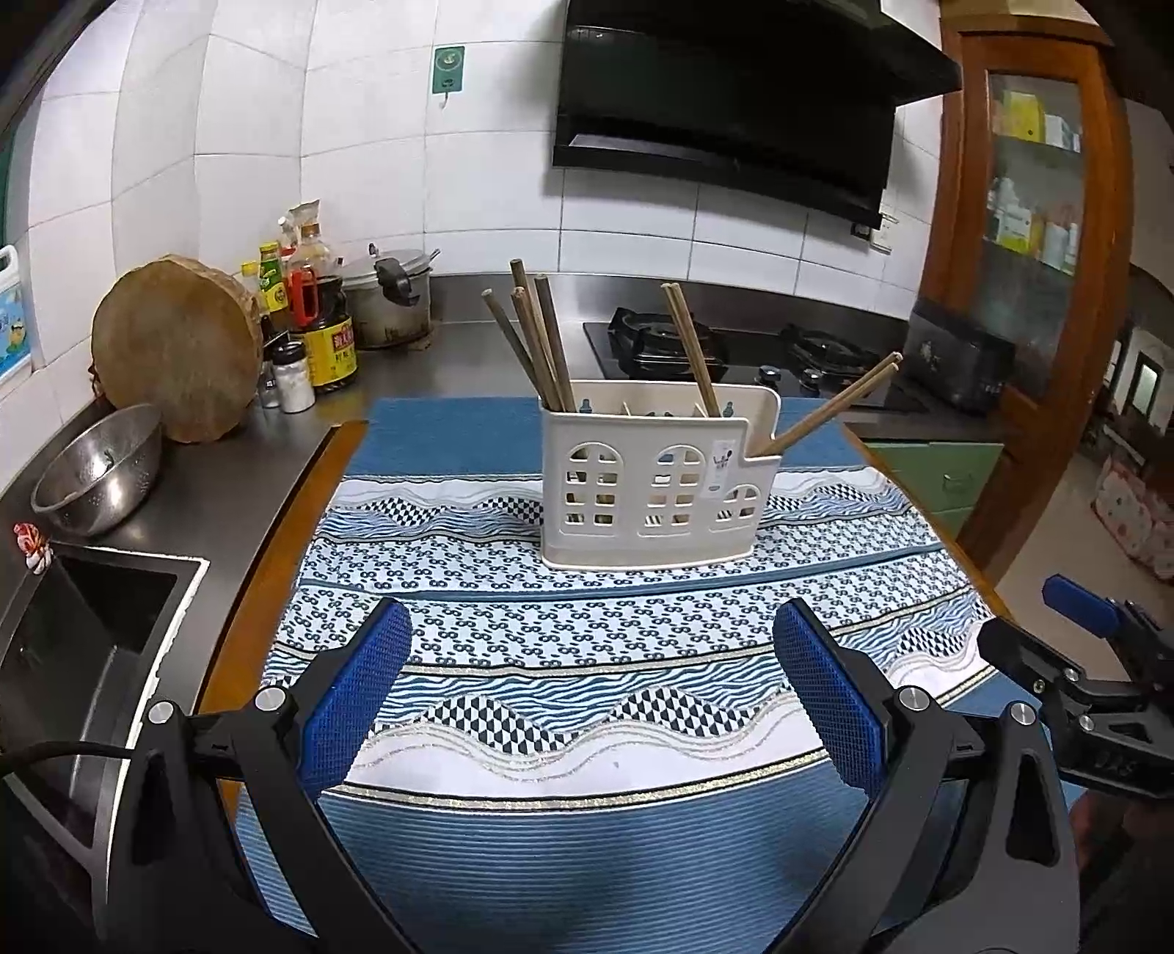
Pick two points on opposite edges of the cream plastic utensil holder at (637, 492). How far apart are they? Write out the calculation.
Actual size ≈ 15.5 cm
Opposite edges: (660, 568), (661, 382)
Apparent size = √((661 − 660)² + (568 − 382)²) = 186 px
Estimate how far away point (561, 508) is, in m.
0.34
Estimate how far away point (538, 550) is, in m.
0.39
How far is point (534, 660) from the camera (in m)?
0.30
